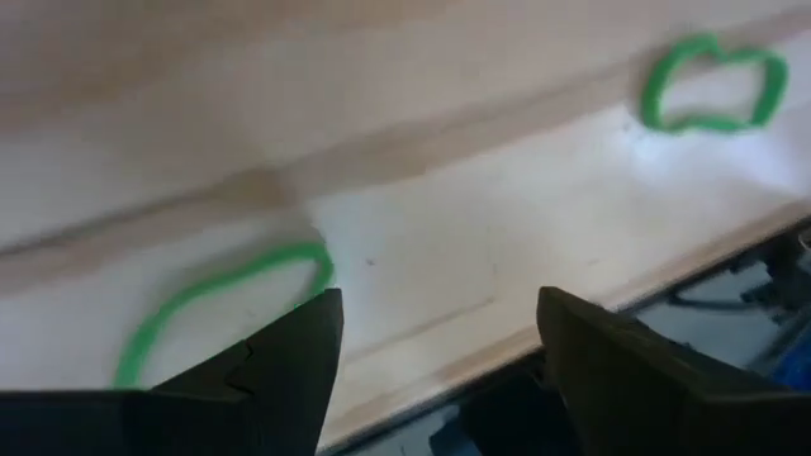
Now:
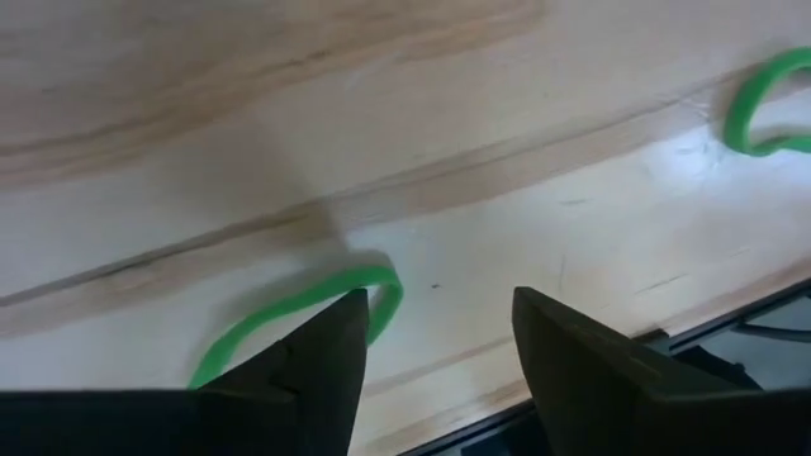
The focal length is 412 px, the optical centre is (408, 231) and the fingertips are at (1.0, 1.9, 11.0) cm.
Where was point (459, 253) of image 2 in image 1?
[394, 230]
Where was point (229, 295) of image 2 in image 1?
[161, 272]
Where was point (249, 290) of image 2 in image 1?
[179, 267]
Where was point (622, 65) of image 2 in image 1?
[539, 44]
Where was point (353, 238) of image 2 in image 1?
[285, 213]
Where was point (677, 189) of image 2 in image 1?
[603, 167]
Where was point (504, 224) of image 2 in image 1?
[438, 201]
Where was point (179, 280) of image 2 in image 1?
[103, 257]
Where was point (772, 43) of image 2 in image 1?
[674, 27]
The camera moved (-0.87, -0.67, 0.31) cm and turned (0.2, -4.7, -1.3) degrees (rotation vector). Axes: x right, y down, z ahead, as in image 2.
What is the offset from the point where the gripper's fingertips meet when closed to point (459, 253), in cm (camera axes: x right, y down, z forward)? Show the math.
In image 1: (394, 230)
Lens distortion: small
With the camera's turn undone = (394, 230) rotated by (-0.2, 4.7, 1.3) degrees = (428, 232)
Shift in x = 428 - 459 = -31 px
Pixels from centre = 428 - 408 = 20 px
Depth = (focal length * move right - pixels from centre * move ahead) / shift = (412 * (-0.87) - 20 * 0.31) / (-31) = (-358.44 - 6.2) / (-31) = -364.64 / (-31) = 11.8 cm
Right of the camera = (x - centre x) * depth / focal length = (459 - 408) * 11.8 / 412 = 1.5 cm
Down from the camera = (y - centre y) * depth / focal length = (253 - 231) * 11.8 / 412 = 0.6 cm
Offset = (right, down, depth) - fingertips = (1.5, 0.6, 11.8) - (1.0, 1.9, 11.0) = (0.5, -1.3, 0.8) cm
Would closing now pinch that exact spot? maybe
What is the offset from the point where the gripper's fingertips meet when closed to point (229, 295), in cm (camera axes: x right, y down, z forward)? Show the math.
In image 1: (161, 272)
Lens distortion: small
With the camera's turn undone = (161, 272) rotated by (-0.2, 4.7, 1.3) degrees = (204, 267)
Shift in y = 267 - 295 = -28 px
Pixels from centre = 267 - 231 = 36 px
Depth = (focal length * move down - pixels from centre * move ahead) / shift = (412 * (-0.67) - 36 * 0.31) / (-28) = (-276.04 - 11.16) / (-28) = -287.2 / (-28) = 10.3 cm
Right of the camera = (x - centre x) * depth / focal length = (229 - 408) * 10.3 / 412 = -4.5 cm
Down from the camera = (y - centre y) * depth / focal length = (295 - 231) * 10.3 / 412 = 1.6 cm
Offset = (right, down, depth) - fingertips = (-4.5, 1.6, 10.3) - (1.0, 1.9, 11.0) = (-5.5, -0.3, -0.7) cm
Would closing now pinch that exact spot? no
